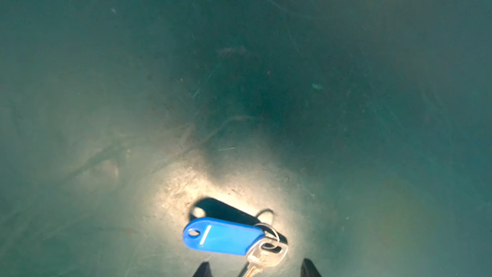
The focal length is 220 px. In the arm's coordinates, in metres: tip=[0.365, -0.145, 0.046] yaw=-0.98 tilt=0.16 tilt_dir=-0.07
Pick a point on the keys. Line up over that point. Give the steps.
Keys: pixel (223, 237)
Spot straight below the gripper: (246, 214)
Error right in the picture ≈ -0.014 m
Error up in the picture ≈ -0.010 m
Picture right, in the arm's axes = (cos(yaw), sin(yaw)) = (cos(-0.98), sin(-0.98)) = (0.557, -0.830)
Picture up, in the arm's axes = (-sin(yaw), cos(yaw)) = (0.830, 0.557)
Move = error right * picture right + error up * picture up = -0.014 * (0.557, -0.830) + (-0.010) * (0.830, 0.557) = (-0.016, 0.006) m
Target = tip + move = (0.365, -0.145) + (-0.016, 0.006) = (0.349, -0.139) m
Distance to move = sqrt((-0.016)^2 + 0.006^2) = 0.017 m
Lined up to begin with (within 0.02 m)? 0.017 < 0.02, so yes
